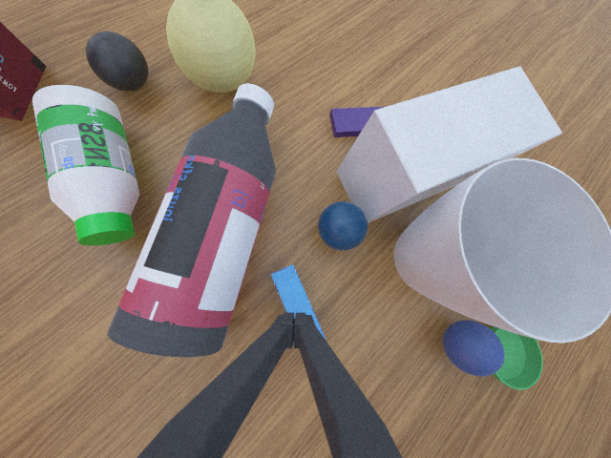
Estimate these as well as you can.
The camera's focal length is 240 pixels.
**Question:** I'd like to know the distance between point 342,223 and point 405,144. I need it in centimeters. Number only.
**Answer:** 6.5

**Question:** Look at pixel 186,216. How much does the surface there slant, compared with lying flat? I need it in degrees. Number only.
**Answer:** 9

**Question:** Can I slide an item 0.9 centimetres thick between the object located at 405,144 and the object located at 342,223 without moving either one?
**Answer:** No.

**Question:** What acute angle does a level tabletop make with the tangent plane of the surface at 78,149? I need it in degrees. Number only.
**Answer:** 16

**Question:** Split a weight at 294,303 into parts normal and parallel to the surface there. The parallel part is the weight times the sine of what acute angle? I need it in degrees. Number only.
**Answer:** 0

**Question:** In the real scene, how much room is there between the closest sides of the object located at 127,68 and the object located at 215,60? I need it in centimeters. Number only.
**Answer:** 2.5

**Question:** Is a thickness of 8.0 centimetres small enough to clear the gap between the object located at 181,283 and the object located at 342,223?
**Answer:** No.

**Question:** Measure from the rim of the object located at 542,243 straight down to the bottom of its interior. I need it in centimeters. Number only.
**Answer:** 9.5

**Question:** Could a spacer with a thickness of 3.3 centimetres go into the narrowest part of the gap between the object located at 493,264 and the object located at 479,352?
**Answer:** No.

